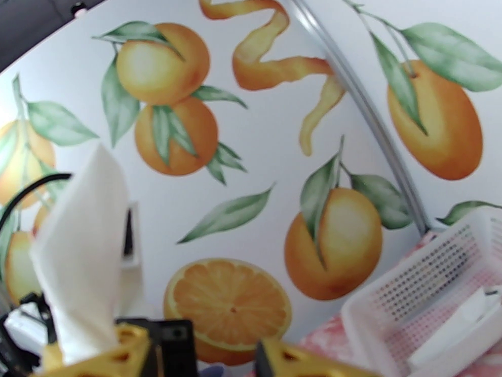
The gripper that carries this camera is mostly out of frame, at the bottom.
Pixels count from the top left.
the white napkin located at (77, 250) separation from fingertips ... 0.055 m
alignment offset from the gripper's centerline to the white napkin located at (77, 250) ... left: 0.044 m, up: 0.020 m
